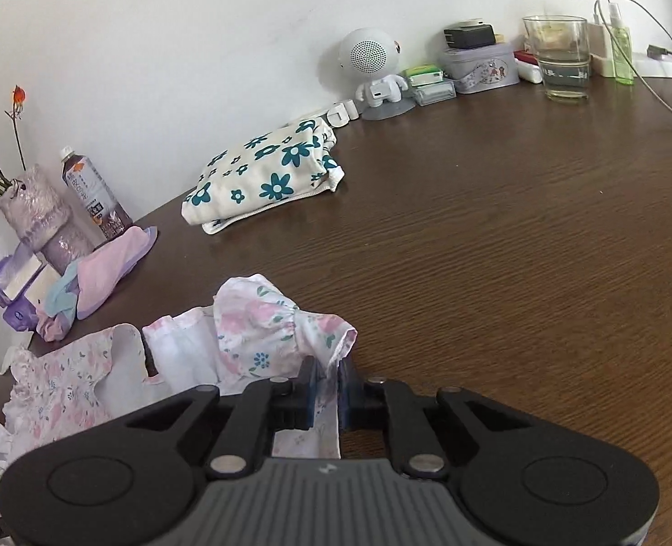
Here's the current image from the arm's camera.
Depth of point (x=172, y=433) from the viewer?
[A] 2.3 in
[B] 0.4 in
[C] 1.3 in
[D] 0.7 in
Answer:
[A]
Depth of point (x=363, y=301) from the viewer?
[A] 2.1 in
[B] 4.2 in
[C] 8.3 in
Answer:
[C]
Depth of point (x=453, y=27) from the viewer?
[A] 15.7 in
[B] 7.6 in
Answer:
[A]
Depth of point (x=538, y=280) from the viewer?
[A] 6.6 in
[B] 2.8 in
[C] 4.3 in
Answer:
[A]
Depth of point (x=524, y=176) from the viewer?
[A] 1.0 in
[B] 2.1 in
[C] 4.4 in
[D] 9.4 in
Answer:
[D]
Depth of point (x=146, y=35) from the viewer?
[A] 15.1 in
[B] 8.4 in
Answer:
[A]
